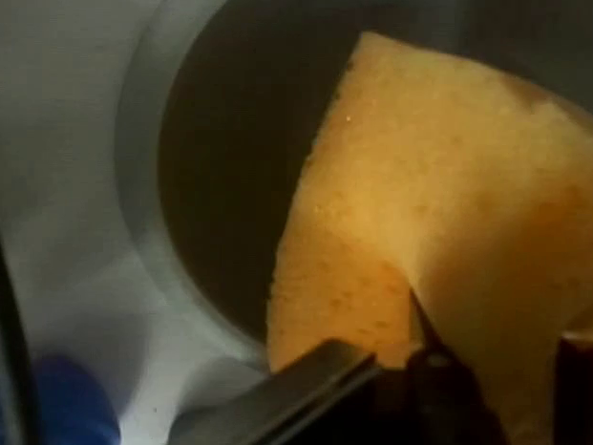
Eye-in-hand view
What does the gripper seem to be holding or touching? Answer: A yellow-orange sponge-like piece
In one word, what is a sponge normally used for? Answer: Cleaning
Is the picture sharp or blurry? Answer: Rather blurry
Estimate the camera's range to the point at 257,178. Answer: 20.3 cm
